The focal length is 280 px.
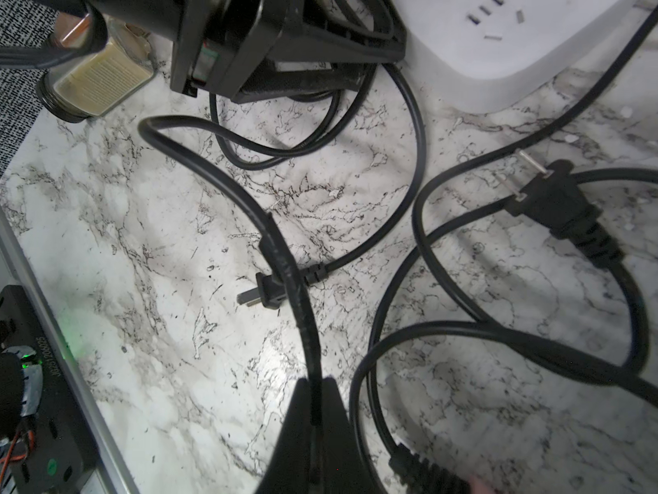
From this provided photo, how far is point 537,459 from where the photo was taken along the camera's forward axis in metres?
0.125

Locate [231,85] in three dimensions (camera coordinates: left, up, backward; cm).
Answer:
(4.1, 6.3, -11.2)

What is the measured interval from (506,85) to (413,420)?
161mm

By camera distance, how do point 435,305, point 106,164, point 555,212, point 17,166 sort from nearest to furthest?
point 555,212 < point 435,305 < point 106,164 < point 17,166

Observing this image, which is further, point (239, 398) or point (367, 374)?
point (239, 398)

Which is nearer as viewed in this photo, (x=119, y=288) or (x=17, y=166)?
(x=119, y=288)

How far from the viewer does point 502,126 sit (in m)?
0.153

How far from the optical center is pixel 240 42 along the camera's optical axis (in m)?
0.092

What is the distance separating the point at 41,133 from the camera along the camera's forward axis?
31.7 cm

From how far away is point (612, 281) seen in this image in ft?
0.418

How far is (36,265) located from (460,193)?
395mm

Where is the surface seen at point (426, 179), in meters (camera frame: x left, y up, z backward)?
(-0.056, 0.037, -0.161)

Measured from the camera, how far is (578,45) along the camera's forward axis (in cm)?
13.2

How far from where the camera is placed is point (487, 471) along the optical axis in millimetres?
130

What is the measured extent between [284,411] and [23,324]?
26.7 cm

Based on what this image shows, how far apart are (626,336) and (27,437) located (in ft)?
1.273

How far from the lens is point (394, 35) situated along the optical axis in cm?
14.0

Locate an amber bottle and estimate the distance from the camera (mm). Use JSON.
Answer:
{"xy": [96, 81], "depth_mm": 245}
